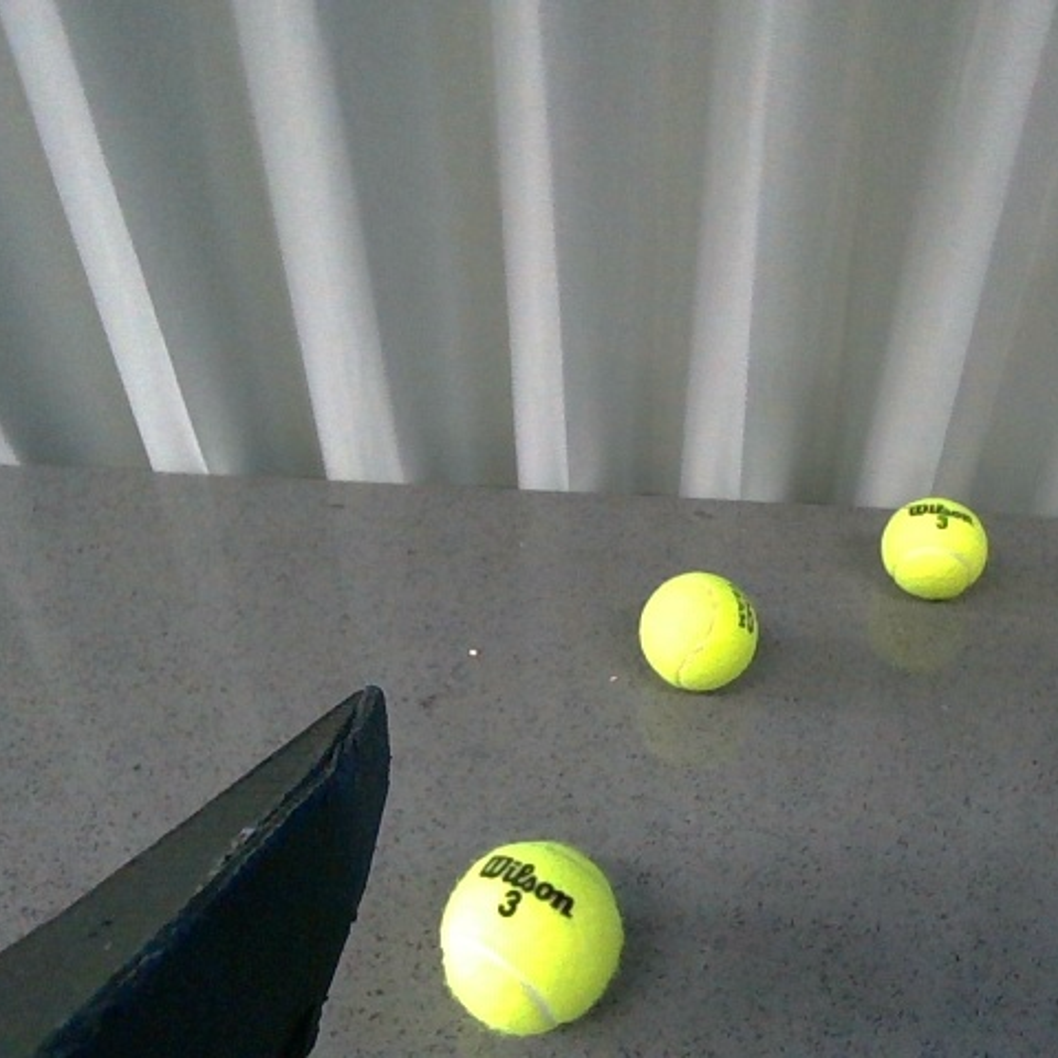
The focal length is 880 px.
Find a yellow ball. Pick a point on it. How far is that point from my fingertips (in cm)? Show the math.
Where the fingertips would meet: at (737, 727), depth ≈ 10.2 cm
Yellow ball: at (532, 924), depth ≈ 31.3 cm
Ahead = object depth - fingertip depth = 31.3 - 10.2 = 21.1 cm
Right of the fingertips ≈ -5.4 cm
Down from the fingertips ≈ 11.5 cm
Total distance = √(ahead² + right² + down²) = √(21.1² + (-5.4)² + 11.5²) = 24.6 cm
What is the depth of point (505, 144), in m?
0.56
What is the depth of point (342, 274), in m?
0.61
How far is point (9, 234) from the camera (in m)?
0.63
